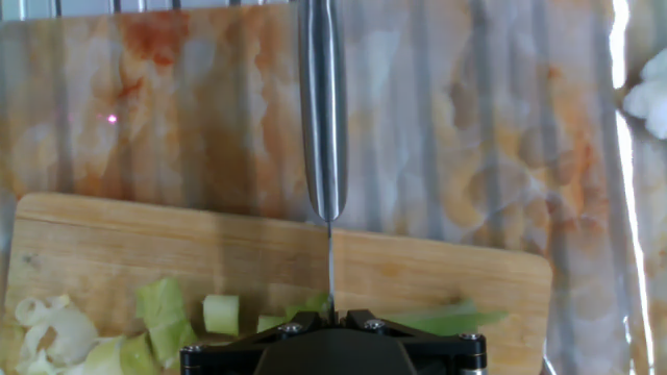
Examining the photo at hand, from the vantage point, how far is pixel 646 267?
0.311m

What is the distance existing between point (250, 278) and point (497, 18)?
0.764 ft

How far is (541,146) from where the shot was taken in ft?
1.020

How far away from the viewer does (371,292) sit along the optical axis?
294 millimetres

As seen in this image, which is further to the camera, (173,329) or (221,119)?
(221,119)

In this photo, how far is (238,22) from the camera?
311mm

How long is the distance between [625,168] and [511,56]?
4.15 inches

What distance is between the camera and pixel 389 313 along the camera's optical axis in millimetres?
293

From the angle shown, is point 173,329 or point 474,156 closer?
point 173,329

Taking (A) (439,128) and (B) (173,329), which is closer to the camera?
(B) (173,329)

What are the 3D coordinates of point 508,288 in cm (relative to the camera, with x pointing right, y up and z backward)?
(10.6, -5.9, -29.5)

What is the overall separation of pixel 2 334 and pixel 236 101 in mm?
206

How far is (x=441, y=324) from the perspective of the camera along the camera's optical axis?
290 millimetres

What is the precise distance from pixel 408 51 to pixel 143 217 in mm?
200

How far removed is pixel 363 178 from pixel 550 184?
0.123 metres

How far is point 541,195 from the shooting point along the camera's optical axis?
0.311 m

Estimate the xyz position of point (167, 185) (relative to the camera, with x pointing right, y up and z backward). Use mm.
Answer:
(-112, 5, -310)

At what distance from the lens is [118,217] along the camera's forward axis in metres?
0.293

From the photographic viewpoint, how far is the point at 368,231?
0.303 meters

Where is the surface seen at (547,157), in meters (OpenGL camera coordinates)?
(0.138, 0.024, -0.311)
